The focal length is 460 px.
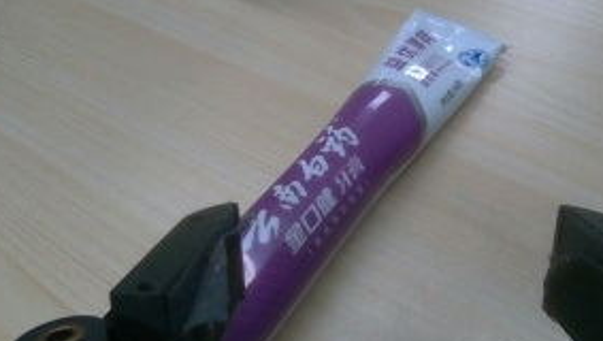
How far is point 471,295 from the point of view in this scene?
141 mm

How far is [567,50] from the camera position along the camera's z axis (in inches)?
7.94

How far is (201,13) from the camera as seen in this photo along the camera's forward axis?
0.246 m

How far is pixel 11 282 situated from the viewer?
165mm

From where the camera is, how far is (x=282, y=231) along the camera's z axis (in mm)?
127

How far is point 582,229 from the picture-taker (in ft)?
0.256

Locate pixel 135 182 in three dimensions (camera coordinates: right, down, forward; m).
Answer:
(-0.063, 0.005, 0.185)

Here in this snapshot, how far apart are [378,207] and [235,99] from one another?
0.082 metres

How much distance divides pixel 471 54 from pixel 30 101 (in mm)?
192

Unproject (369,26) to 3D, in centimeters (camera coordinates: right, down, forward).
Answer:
(3.4, -6.9, 22.6)

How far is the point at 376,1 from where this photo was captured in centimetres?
23.7

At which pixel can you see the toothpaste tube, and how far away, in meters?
[329,201], 0.135 meters

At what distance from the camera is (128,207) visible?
17.8 centimetres

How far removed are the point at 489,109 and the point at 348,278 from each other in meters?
0.094

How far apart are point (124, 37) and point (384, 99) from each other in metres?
0.145

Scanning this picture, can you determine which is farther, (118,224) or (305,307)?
(118,224)

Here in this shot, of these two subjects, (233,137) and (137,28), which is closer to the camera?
(233,137)

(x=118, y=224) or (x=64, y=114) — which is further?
(x=64, y=114)
